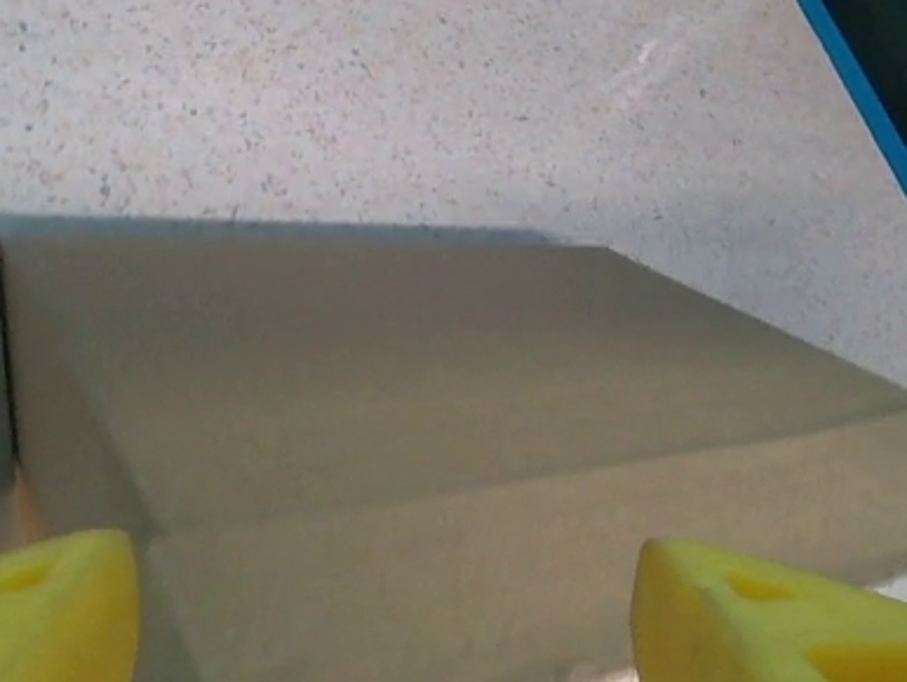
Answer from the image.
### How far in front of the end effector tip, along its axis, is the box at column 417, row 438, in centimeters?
10.1 centimeters

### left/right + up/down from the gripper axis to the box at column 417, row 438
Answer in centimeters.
0.7 centimeters to the right / 6.2 centimeters down

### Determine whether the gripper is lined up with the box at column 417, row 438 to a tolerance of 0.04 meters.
no

